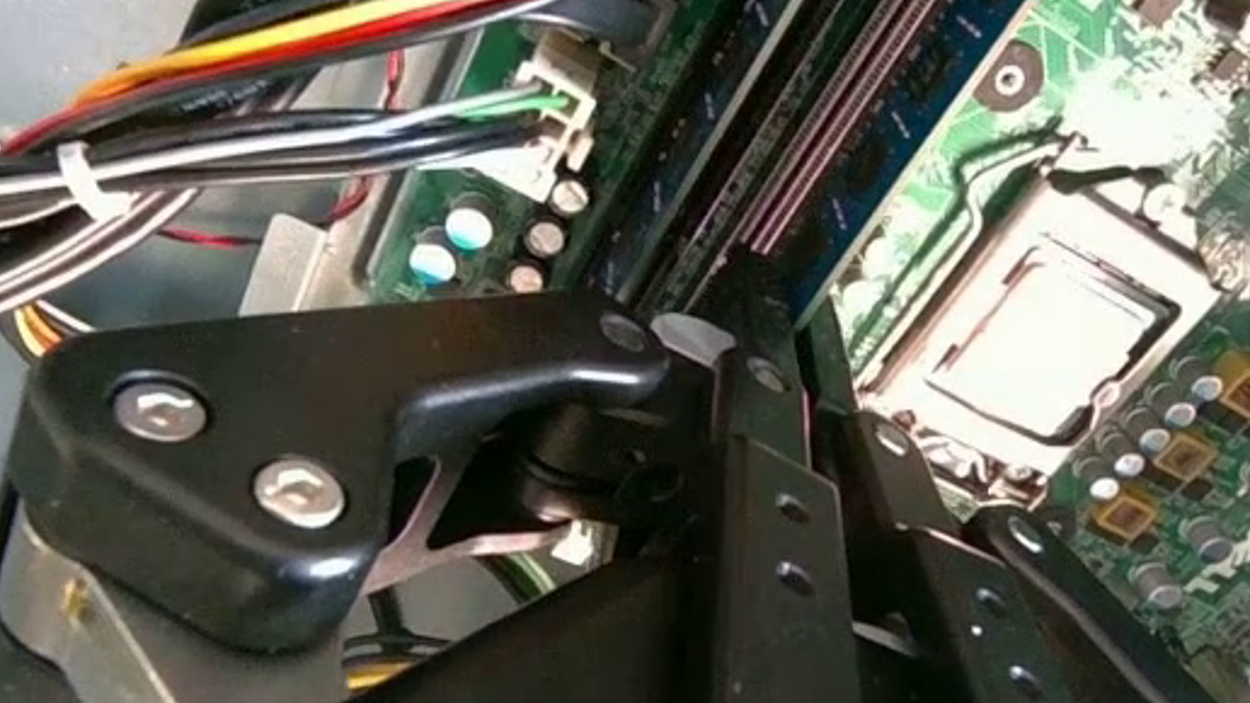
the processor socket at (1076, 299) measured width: 2.2 in.
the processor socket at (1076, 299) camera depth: 7.1 in.
